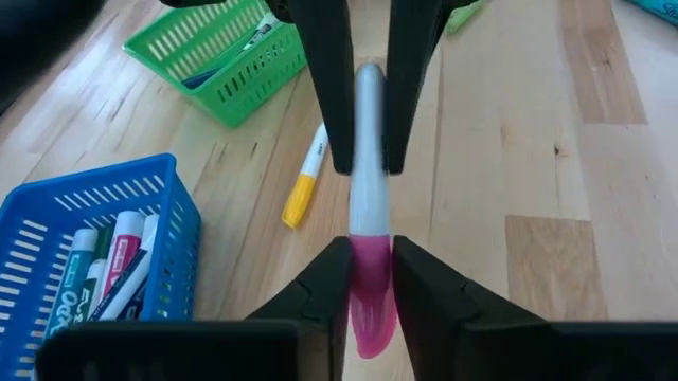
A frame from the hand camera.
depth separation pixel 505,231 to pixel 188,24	10.5 cm
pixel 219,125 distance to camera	29.1 cm
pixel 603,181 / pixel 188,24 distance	34.5 cm
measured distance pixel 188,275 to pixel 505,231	19.2 cm
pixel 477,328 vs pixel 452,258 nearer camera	pixel 477,328
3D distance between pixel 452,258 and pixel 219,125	21.5 cm
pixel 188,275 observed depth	20.8 cm
